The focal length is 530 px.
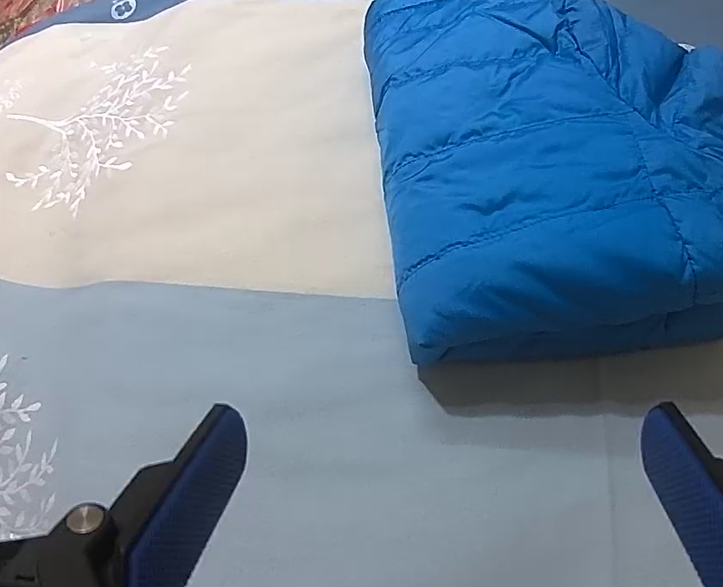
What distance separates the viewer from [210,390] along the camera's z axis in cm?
30.4

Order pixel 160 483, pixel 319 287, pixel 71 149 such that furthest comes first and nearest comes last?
pixel 71 149, pixel 319 287, pixel 160 483

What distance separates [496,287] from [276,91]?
0.276m

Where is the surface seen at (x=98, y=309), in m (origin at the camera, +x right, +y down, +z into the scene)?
(-0.182, 0.012, 0.334)

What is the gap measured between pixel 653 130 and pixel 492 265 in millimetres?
141

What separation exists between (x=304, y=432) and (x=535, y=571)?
148mm

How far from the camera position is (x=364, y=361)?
1.008 ft

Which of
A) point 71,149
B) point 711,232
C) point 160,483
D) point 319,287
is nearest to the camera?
point 160,483

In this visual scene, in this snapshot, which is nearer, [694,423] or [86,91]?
[694,423]

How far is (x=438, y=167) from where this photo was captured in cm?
29.9

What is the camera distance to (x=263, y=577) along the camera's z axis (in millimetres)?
250

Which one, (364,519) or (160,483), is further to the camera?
(364,519)

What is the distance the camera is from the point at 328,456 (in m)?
0.282

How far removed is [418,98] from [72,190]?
0.940ft

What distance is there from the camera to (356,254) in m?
0.343

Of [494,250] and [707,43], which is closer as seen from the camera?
[494,250]

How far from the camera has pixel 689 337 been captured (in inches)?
11.11

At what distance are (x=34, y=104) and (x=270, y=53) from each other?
10.17 inches

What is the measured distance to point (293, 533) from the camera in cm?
26.2

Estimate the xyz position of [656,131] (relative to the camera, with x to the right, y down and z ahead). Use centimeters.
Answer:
(17.8, -10.0, 27.7)

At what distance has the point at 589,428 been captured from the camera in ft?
0.916

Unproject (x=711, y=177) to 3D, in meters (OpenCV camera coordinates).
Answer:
(0.203, -0.068, 0.256)

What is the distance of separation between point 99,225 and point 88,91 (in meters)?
0.181
